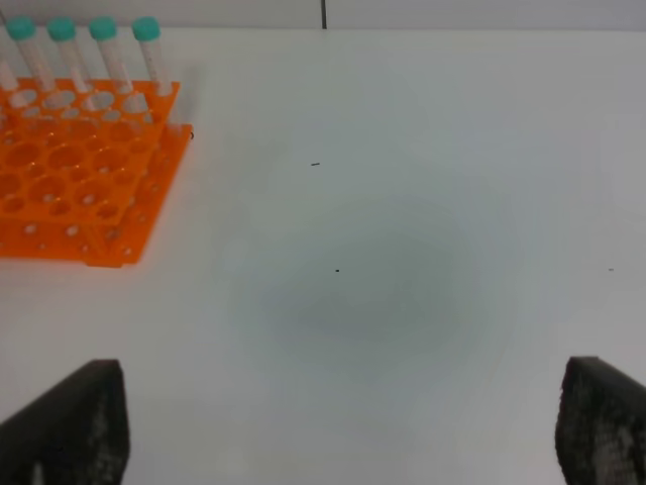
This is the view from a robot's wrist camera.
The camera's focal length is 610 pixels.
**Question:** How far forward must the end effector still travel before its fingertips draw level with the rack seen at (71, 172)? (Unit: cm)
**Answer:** 36.1 cm

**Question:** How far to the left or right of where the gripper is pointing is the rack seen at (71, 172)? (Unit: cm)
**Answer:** 18.4 cm left

